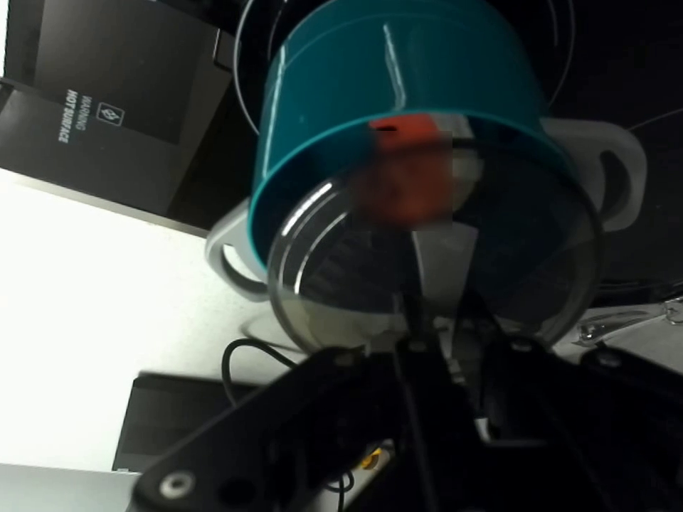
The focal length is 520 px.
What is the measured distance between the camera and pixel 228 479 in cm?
8.6

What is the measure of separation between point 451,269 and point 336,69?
0.07m

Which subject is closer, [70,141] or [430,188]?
[430,188]

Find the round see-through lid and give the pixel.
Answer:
(523, 242)

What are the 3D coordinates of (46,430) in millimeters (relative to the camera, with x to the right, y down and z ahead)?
(-366, 217, 647)

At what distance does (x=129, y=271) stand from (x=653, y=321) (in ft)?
1.27

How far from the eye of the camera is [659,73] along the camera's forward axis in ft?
0.74

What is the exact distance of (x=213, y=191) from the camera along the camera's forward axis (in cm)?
28.2

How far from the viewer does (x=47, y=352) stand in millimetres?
457

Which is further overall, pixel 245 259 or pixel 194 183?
pixel 194 183

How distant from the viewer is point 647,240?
0.34 m

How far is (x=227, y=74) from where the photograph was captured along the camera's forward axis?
22.1cm

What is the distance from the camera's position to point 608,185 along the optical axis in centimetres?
16.9

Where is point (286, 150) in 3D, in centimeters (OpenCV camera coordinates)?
(-1.6, -3.0, 15.0)

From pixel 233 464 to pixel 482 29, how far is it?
0.489ft

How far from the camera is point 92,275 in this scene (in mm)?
357

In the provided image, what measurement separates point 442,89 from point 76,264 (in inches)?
11.52

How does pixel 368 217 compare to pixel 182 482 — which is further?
pixel 368 217
